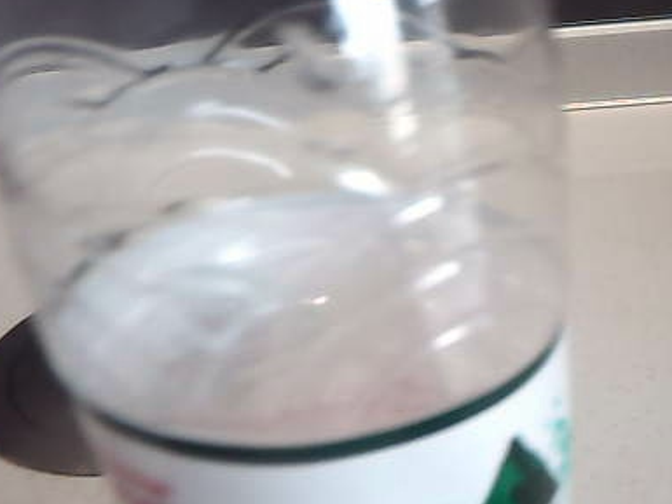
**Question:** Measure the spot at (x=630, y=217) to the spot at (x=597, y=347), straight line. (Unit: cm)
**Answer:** 13.2 centimetres

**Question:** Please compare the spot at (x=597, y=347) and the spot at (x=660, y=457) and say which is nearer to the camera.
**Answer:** the spot at (x=660, y=457)

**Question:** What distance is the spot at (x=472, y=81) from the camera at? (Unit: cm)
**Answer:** 57.9 centimetres

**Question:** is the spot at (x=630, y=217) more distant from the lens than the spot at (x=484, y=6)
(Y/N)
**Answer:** N

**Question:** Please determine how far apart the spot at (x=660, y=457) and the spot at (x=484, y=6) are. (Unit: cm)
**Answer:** 41.0 centimetres

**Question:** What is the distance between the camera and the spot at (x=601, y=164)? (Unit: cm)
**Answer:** 49.3 centimetres

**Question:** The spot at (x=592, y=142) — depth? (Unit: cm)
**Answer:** 53.2 centimetres

